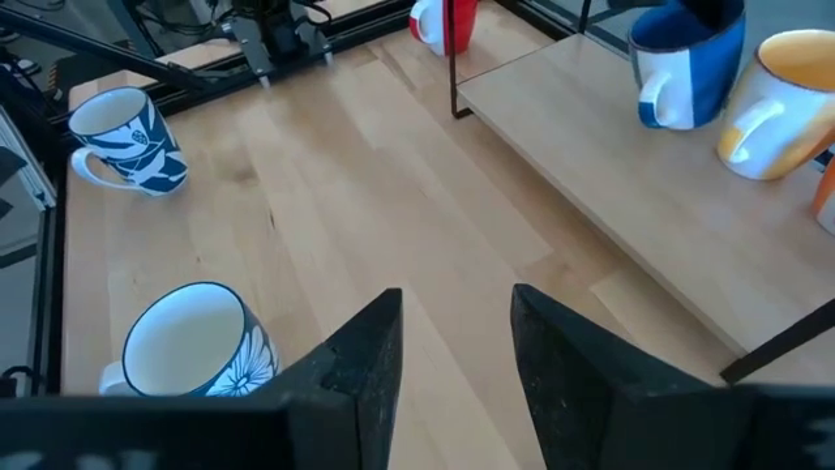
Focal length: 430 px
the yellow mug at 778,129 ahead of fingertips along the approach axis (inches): 9.6
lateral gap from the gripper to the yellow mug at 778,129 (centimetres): 27.5 right
